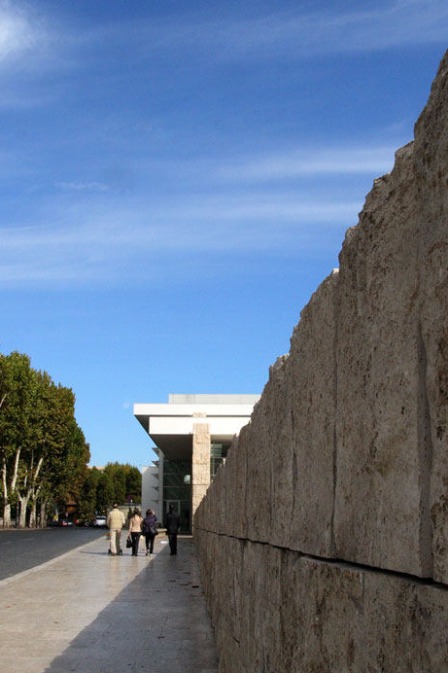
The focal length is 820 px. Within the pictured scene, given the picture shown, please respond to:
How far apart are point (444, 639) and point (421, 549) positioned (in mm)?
196

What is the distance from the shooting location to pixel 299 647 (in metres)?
2.51

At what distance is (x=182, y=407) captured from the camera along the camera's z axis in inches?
1666

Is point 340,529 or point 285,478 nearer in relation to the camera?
point 340,529

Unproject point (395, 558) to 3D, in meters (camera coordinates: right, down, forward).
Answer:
(0.35, 0.45, 1.65)

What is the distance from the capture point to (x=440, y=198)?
59.1 inches

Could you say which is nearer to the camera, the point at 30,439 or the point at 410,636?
the point at 410,636

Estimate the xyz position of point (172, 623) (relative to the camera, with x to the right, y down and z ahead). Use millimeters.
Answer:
(-633, 3532, 10032)

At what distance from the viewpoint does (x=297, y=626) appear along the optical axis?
257cm

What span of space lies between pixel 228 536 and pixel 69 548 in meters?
25.2

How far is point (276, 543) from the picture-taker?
10.6 feet

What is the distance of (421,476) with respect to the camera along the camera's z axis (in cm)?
155

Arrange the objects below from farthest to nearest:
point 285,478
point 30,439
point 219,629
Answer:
point 30,439 → point 219,629 → point 285,478

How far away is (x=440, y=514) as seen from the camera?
1.42 m

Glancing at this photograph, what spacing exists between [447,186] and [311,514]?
134 cm

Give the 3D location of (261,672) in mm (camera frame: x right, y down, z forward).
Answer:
(161, 1428, 3450)

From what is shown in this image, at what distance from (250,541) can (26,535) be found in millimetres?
43153

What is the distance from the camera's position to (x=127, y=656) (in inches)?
309

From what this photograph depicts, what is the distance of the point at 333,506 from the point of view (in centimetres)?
223

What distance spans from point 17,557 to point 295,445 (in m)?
22.3

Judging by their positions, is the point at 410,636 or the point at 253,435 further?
the point at 253,435

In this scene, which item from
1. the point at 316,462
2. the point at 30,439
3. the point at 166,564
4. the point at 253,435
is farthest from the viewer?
the point at 30,439

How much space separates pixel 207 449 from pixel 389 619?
35.8 meters
